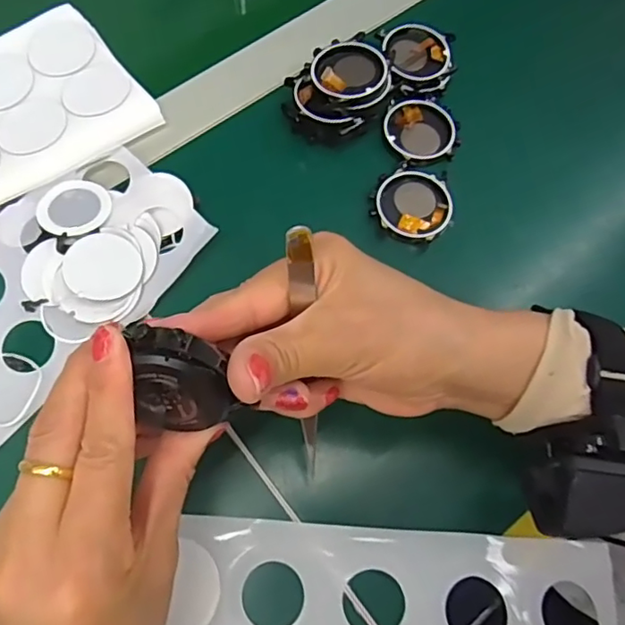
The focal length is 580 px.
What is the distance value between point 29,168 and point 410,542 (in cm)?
29.6

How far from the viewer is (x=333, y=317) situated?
0.689 feet

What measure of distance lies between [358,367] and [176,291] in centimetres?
14.7

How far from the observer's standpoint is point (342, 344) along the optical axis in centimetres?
20.9

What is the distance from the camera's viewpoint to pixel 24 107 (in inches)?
13.93

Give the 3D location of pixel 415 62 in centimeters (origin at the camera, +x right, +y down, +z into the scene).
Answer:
(6.7, -16.4, 37.5)

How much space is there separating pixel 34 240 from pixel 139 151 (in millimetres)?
80

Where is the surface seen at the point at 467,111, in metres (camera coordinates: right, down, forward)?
(0.189, -0.247, 0.708)

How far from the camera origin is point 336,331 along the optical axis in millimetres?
208

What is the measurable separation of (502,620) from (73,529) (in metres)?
0.205

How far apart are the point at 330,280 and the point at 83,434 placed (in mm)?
101

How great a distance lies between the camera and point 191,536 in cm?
27.8

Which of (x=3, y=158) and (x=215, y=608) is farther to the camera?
(x=3, y=158)

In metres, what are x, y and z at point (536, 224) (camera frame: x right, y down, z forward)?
(0.270, -0.107, 0.712)

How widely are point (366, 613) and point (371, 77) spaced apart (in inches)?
11.05

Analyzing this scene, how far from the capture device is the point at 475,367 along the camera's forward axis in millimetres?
229

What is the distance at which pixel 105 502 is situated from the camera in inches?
6.94

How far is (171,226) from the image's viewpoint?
12.89 inches

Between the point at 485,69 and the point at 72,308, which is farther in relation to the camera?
the point at 485,69

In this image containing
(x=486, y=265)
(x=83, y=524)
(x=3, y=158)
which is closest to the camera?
(x=83, y=524)

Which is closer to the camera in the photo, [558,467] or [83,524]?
[83,524]

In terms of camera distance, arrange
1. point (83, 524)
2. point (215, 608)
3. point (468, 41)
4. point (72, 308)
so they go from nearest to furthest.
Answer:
point (83, 524) → point (215, 608) → point (72, 308) → point (468, 41)

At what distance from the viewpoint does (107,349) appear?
0.620 ft
